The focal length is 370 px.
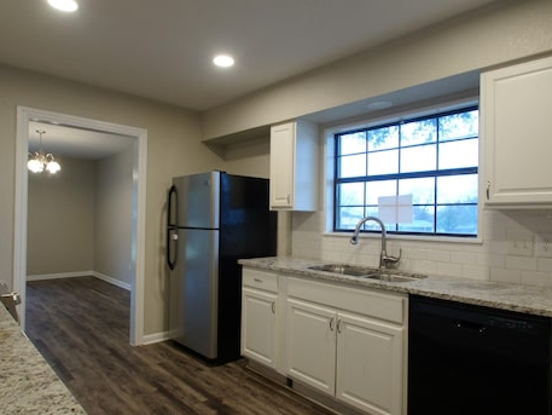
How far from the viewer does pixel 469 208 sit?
2513 millimetres

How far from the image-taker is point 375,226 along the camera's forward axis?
3066mm

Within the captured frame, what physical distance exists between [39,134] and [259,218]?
3888 millimetres

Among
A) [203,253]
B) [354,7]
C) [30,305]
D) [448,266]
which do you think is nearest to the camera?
[354,7]

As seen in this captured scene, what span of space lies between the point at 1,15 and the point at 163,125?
180 centimetres

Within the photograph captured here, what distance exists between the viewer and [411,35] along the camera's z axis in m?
2.34

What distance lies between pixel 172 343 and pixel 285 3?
3.23m

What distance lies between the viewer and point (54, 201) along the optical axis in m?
7.13

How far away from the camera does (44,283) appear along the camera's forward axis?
667 cm

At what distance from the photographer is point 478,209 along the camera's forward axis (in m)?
2.40

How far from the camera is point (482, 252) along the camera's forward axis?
2.35 metres

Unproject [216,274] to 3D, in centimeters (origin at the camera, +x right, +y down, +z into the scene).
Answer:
(-52, 58, 326)

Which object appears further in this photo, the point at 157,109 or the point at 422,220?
the point at 157,109

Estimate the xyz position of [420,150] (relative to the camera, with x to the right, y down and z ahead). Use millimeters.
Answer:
(1077, -425, 2805)

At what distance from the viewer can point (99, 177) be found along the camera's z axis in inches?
296

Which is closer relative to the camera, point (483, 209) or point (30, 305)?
point (483, 209)

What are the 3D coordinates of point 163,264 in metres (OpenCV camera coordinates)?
(-1.17, 0.59, 3.86)

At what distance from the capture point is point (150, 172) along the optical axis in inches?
149

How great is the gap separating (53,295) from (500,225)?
19.9 ft

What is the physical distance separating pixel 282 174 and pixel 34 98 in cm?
215

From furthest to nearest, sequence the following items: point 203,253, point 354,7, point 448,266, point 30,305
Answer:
1. point 30,305
2. point 203,253
3. point 448,266
4. point 354,7

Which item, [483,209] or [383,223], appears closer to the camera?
[483,209]

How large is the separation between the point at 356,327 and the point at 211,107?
275 centimetres
